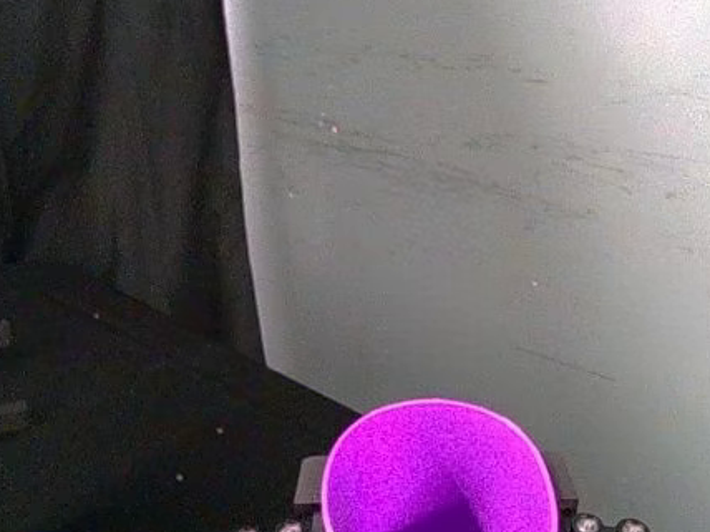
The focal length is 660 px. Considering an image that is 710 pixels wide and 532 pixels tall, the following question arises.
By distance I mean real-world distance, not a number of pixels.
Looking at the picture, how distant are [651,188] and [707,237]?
7.3 centimetres

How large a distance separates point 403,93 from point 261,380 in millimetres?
401

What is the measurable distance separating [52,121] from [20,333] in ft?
1.014

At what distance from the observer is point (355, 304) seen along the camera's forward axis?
3.182 feet

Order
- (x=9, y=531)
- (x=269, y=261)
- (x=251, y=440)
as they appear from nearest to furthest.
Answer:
(x=9, y=531)
(x=251, y=440)
(x=269, y=261)

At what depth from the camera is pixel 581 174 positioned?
69.2cm

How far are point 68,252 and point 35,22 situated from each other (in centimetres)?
31.5

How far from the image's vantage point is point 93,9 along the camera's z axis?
0.853m

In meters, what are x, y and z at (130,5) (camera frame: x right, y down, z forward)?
(-0.301, -0.350, 0.875)

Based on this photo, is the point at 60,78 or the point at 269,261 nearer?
the point at 60,78

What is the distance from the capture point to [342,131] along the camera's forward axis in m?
0.891

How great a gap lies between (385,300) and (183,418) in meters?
0.409

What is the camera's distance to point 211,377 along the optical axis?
0.635 metres

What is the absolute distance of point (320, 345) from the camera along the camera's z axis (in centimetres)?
105.0

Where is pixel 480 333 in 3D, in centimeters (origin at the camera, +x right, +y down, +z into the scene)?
(16.2, 8.7, 83.9)

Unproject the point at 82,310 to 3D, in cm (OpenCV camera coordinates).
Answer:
(-31.0, 5.1, 76.1)

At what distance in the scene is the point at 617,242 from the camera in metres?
0.687

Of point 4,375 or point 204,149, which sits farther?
point 204,149

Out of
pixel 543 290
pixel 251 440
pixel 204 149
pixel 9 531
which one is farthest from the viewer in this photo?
pixel 204 149

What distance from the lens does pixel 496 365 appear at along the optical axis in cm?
83.6

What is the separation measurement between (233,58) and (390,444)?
92.4cm

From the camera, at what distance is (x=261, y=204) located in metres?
1.042

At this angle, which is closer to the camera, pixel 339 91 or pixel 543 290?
pixel 543 290
